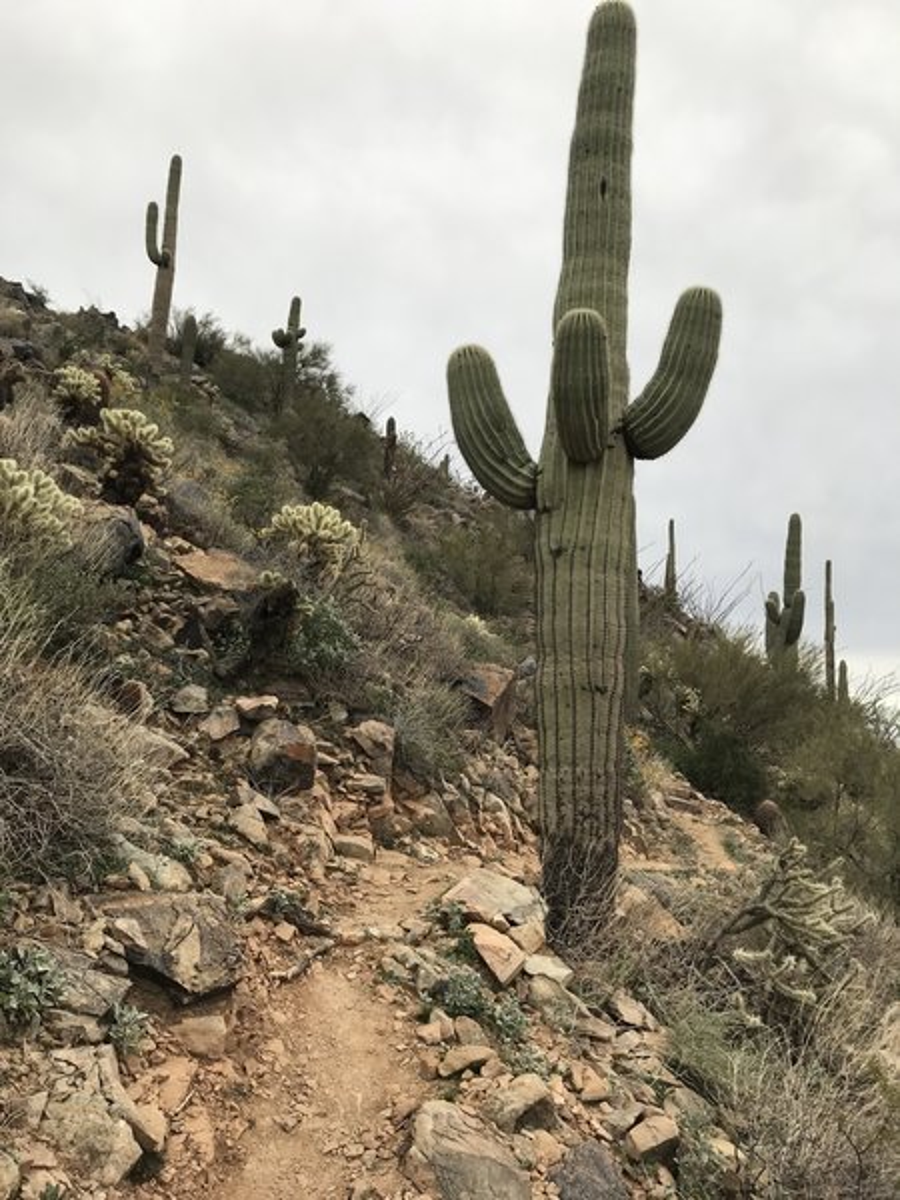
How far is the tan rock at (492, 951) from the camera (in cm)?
437.9
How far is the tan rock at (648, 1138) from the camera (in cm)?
350.8
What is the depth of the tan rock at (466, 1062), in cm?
360.8
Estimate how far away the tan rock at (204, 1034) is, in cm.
339.6
